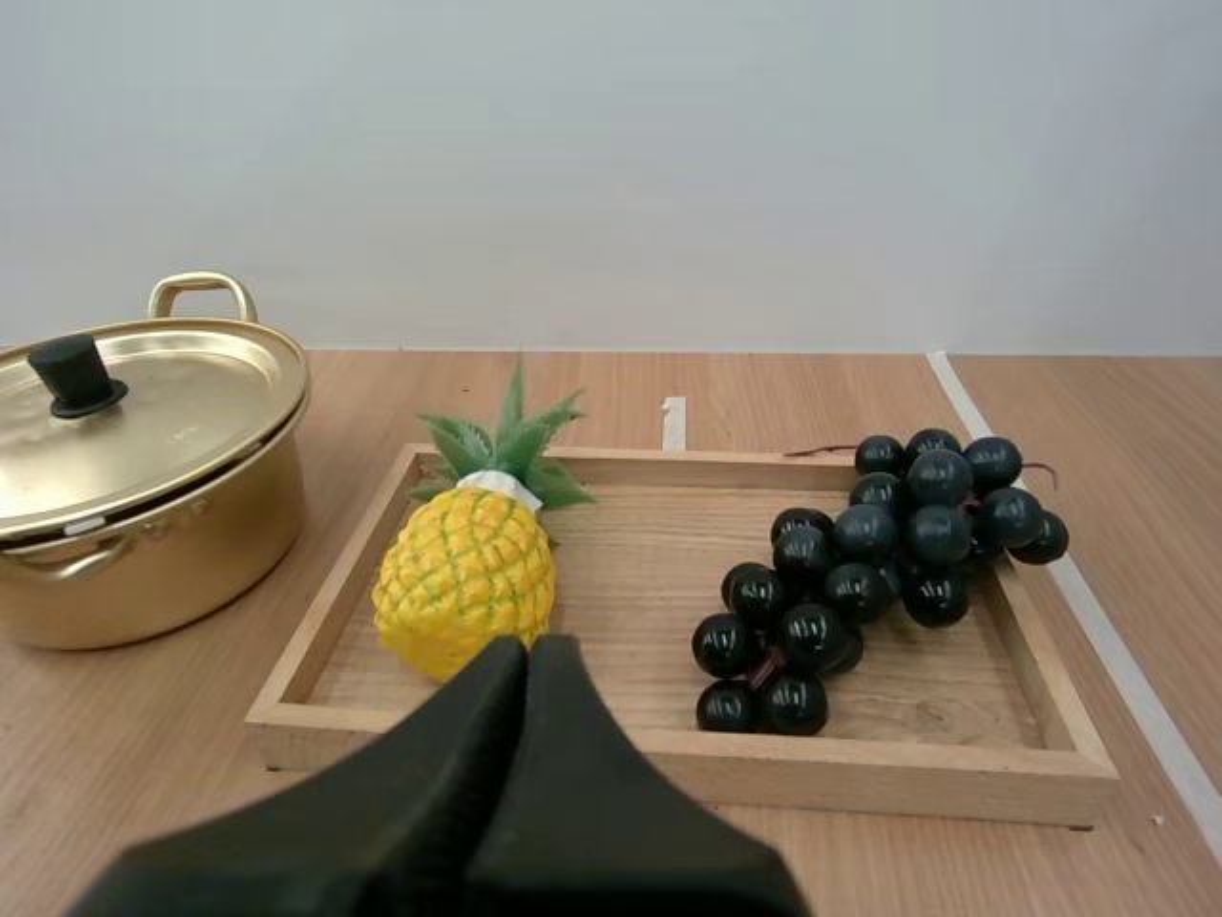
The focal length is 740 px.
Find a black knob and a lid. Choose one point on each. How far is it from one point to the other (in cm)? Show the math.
Black knob: at (69, 367), depth: about 28.1 cm
Lid: at (121, 415), depth: about 29.0 cm
Offset in the image plane: about 2.3 cm
Depth offset = 29.0 - 28.1 = 0.9 cm
Total distance = sqrt(offset in the image plane^2 + depth offset^2) = sqrt(2.3^2 + 0.9^2) = 2.5 cm
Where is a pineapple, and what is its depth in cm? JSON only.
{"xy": [468, 572], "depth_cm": 22.9}
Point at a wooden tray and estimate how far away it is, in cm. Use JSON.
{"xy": [961, 721], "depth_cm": 24.3}
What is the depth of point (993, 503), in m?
0.26
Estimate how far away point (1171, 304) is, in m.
0.45
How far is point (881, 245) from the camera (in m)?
0.44
